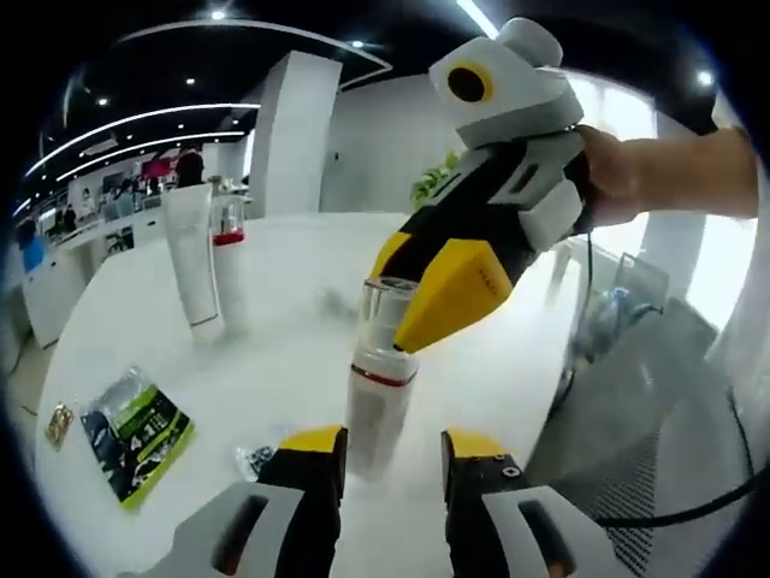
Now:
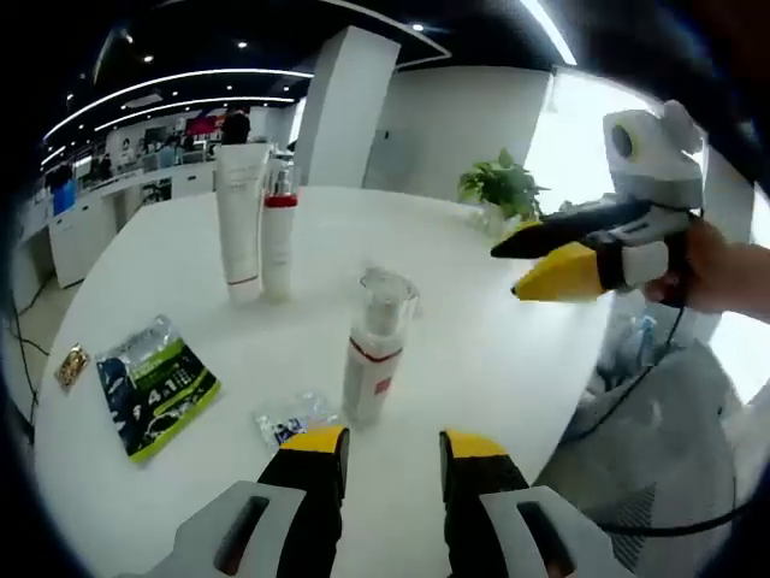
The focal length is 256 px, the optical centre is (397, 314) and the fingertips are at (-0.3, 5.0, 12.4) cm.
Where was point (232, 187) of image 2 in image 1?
[181, 230]
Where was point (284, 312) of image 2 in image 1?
[245, 346]
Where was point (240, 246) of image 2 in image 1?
[196, 287]
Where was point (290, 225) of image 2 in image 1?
[241, 261]
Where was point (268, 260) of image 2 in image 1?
[225, 298]
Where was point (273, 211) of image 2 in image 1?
[223, 249]
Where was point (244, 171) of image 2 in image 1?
[191, 214]
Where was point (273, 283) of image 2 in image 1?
[233, 319]
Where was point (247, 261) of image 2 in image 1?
[205, 302]
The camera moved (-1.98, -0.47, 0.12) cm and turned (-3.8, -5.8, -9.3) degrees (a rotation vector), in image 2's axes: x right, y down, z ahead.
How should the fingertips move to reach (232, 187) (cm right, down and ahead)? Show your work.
Match in image 1: (181, 230)
Lens distortion: too large to triangulate
Depth by eye: about 19.0 cm
Right of the camera: about -16.2 cm
Down from the camera: about -12.6 cm
From the fingertips = (right, down, depth) - fingertips = (-16.2, -12.6, 19.0) - (-0.3, 5.0, 12.4) = (-15.9, -17.6, 6.6) cm
Between the fingers? no
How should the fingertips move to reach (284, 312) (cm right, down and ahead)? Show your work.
Match in image 1: (245, 346)
Lens distortion: too large to triangulate
Depth by eye: about 28.0 cm
Right of the camera: about -13.2 cm
Down from the camera: about -0.3 cm
From the fingertips = (right, down, depth) - fingertips = (-13.2, -0.3, 28.0) - (-0.3, 5.0, 12.4) = (-12.9, -5.3, 15.6) cm
Between the fingers? no
